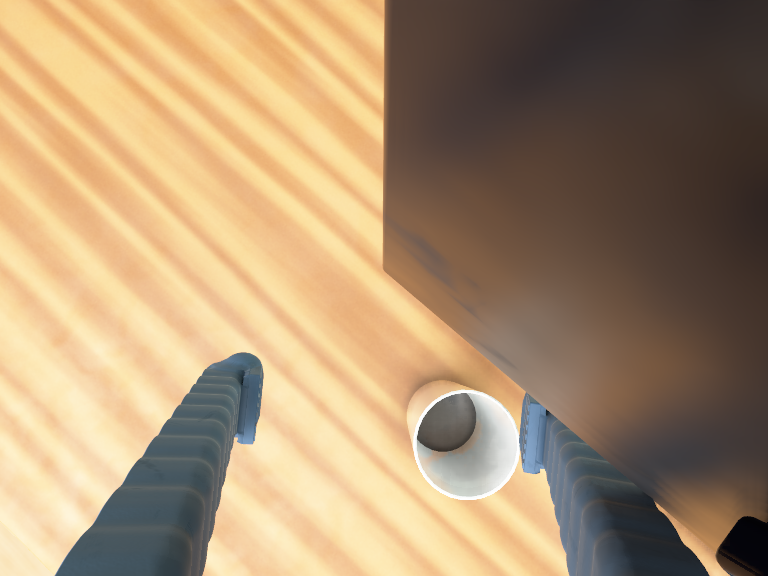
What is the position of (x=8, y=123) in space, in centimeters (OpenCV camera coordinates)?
(-37.3, -16.3, 47.7)

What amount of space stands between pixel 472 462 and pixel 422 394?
0.065 m

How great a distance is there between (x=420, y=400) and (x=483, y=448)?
0.069 m

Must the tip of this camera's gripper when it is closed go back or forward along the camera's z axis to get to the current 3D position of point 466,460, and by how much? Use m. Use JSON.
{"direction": "forward", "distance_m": 0.098}

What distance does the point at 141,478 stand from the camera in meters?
0.124

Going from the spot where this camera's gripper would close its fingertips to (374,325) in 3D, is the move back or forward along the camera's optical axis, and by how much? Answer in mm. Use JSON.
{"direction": "forward", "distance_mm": 159}

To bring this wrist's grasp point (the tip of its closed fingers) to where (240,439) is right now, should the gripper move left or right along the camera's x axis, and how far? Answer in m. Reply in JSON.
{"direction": "left", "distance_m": 0.081}

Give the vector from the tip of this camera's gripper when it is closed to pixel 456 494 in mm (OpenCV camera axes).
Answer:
(43, 61, 18)

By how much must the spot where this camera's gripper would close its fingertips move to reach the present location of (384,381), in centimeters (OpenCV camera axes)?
(-0.4, 1.4, 15.3)

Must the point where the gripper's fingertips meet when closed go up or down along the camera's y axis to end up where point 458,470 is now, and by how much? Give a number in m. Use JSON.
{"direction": "down", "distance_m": 0.068}

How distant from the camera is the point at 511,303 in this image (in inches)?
3.05

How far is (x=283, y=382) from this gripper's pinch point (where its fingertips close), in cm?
18.1

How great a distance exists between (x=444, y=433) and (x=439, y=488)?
0.128 metres

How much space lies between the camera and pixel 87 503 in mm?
432

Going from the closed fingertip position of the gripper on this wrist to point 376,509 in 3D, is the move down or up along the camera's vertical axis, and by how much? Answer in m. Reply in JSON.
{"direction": "down", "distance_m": 0.127}

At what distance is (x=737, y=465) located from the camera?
6.4 cm

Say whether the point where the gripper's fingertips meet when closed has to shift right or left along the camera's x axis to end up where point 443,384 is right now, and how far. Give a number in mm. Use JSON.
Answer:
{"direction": "right", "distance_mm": 44}

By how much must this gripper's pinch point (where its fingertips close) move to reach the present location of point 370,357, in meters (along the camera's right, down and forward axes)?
(-0.017, -0.008, 0.155)

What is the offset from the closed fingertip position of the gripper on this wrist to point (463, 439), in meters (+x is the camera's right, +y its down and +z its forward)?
(0.068, 0.065, 0.143)

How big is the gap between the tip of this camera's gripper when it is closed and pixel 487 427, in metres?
0.137
